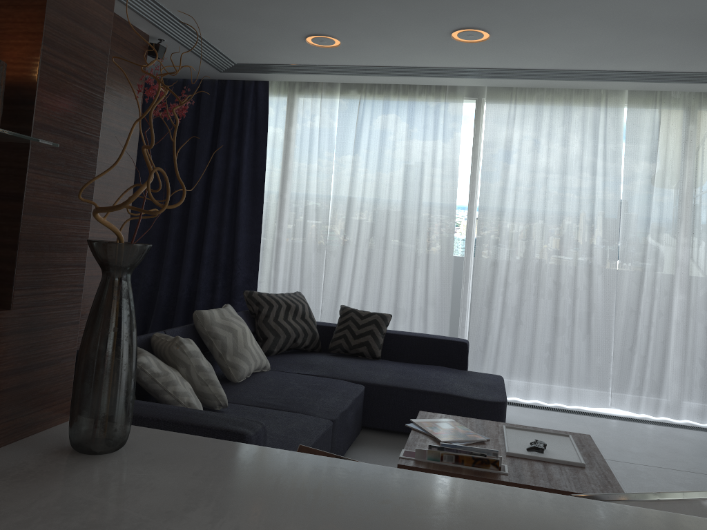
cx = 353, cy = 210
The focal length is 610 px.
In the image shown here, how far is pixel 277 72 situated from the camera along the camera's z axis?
5184mm

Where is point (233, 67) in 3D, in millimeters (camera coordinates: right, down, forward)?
(-1018, -1212, 5182)

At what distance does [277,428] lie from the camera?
2630mm

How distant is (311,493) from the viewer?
90cm

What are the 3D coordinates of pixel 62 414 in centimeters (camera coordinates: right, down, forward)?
(-53, 37, 111)

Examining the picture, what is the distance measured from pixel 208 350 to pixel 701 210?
3.87m

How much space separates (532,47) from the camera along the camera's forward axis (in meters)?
4.09

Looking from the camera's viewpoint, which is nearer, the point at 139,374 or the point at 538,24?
the point at 139,374

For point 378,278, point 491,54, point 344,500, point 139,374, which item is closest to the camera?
point 344,500

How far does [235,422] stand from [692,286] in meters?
4.02

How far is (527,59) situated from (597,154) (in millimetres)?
1117

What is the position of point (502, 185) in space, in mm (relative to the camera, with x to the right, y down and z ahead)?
(1225, -208, 5021)

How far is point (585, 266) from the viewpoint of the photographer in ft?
16.1

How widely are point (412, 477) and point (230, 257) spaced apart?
4.73 metres

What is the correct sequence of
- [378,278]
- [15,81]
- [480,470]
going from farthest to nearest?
[378,278]
[480,470]
[15,81]

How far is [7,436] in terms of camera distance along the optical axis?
983 millimetres

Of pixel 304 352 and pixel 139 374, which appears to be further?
pixel 304 352

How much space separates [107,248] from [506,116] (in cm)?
362

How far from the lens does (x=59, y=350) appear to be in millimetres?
1090

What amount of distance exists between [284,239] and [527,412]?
247cm

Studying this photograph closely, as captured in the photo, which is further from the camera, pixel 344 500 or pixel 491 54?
pixel 491 54

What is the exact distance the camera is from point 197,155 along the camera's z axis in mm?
5599

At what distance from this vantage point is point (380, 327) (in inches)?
177
